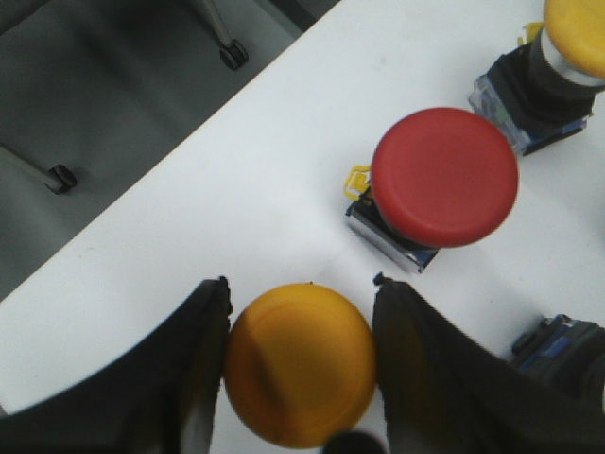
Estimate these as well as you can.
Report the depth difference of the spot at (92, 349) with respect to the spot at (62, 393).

11.8 centimeters.

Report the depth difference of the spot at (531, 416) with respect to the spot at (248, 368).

-4.7 centimeters.

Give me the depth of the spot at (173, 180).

That's 20.2 centimeters.

